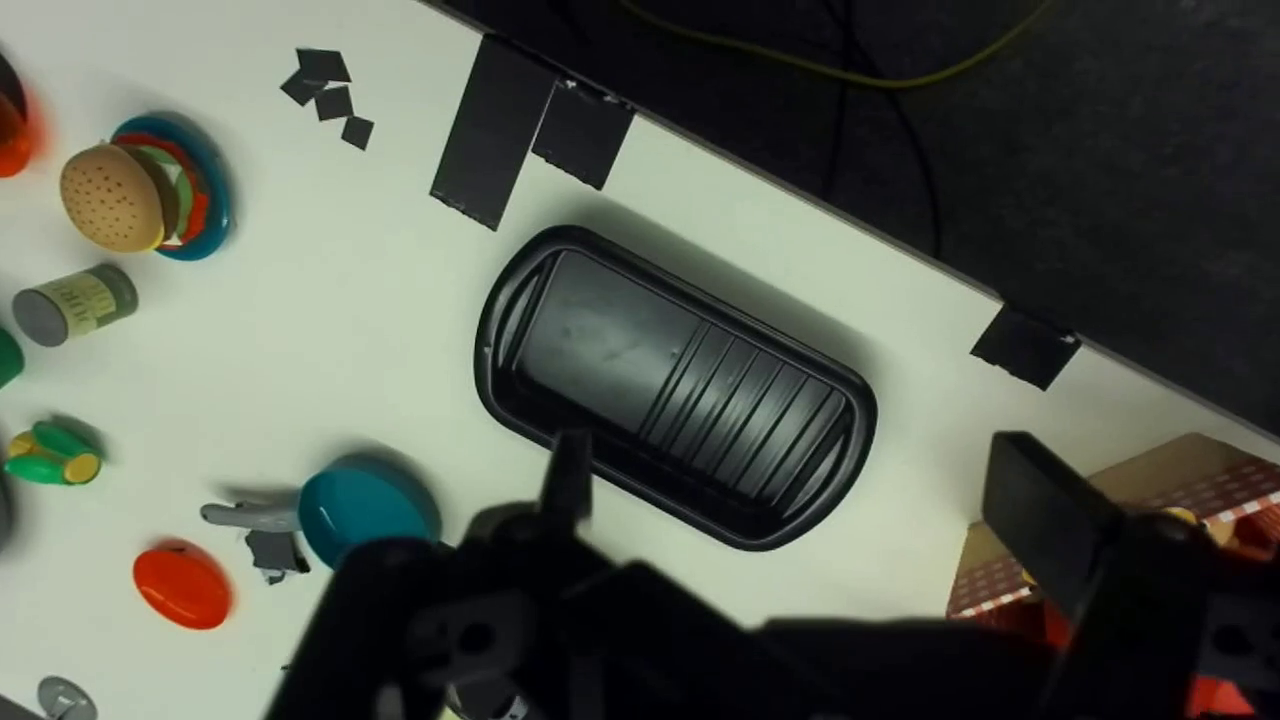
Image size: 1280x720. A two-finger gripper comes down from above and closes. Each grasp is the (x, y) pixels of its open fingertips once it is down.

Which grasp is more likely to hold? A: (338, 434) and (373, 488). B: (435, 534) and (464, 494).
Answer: A

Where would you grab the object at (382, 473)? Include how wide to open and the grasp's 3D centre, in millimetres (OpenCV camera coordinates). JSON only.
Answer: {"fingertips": [[376, 490], [404, 449]], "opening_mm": 52, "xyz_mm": [-196, 84, 569]}

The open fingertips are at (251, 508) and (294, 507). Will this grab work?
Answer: No

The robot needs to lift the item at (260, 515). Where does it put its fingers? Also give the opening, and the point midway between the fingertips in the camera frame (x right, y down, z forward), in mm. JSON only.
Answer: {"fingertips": [[250, 474], [250, 532]], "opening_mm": 63, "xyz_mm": [-330, 119, 617]}

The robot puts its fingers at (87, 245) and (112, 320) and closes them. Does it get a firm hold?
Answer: No

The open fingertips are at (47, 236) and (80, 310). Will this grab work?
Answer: No

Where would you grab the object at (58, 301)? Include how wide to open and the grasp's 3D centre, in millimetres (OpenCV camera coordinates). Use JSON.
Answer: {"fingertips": [[53, 263], [102, 343]], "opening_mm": 63, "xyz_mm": [-413, -43, 538]}

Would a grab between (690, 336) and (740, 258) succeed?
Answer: Yes

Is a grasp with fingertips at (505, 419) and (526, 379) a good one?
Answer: No

